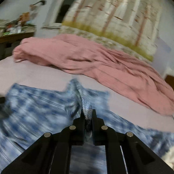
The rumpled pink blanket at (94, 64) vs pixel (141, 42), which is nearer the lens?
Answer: The rumpled pink blanket at (94, 64) is nearer the lens.
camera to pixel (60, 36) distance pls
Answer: The camera is 59.2 cm from pixel (60, 36).
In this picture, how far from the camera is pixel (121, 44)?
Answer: Roughly 85.5 cm.
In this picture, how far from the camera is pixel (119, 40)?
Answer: 84.4 cm.
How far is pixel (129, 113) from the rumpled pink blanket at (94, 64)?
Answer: Estimated: 38.4 cm.
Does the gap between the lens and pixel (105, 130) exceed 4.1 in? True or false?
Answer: false
